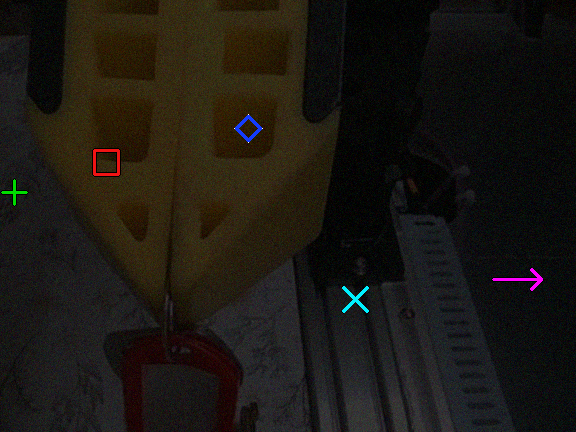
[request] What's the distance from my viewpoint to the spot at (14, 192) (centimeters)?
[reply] It's 49.7 centimeters away.
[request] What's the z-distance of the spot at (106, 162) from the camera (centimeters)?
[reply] Roughly 9.2 centimeters.
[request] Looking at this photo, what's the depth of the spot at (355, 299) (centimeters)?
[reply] 45.8 centimeters from the camera.
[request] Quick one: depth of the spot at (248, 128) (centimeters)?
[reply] Somewhere near 10.0 centimeters.
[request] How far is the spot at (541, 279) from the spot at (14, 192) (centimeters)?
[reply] Just about 43.8 centimeters.
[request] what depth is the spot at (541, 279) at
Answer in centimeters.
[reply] The spot at (541, 279) sits about 48.0 centimeters away.
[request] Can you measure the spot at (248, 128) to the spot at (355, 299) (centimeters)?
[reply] approx 37.1 centimeters
